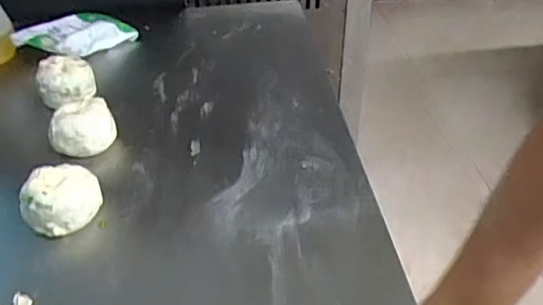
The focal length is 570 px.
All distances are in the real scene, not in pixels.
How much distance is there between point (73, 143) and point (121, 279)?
0.212 m

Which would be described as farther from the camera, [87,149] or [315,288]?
[87,149]

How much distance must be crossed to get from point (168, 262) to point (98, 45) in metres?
0.477

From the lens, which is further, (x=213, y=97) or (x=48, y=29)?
(x=48, y=29)

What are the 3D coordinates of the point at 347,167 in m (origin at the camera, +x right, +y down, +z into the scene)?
(0.094, 0.019, 0.701)

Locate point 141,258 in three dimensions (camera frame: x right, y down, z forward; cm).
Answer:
(-13.6, 11.1, 59.5)

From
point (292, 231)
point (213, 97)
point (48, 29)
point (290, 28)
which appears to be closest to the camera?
point (292, 231)

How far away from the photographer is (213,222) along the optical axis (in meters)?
0.636

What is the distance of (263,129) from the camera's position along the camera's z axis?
753 mm

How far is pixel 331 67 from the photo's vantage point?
1.311m

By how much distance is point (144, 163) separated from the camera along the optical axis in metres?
0.709

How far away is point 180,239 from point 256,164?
14.2 centimetres

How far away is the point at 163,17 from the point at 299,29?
281 mm

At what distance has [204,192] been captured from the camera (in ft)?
2.226

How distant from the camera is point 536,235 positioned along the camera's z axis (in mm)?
399

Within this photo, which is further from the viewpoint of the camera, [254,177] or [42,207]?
[254,177]

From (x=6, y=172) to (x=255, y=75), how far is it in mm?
499

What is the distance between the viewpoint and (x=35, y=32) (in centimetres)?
93.0

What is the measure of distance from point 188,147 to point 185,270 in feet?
0.681

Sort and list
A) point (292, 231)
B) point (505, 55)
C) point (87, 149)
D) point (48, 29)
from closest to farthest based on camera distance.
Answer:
point (292, 231) → point (87, 149) → point (48, 29) → point (505, 55)

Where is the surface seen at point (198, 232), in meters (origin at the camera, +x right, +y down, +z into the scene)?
(-0.080, 0.087, 0.620)

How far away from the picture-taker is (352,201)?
0.655 m

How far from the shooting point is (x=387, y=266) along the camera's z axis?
0.582 meters
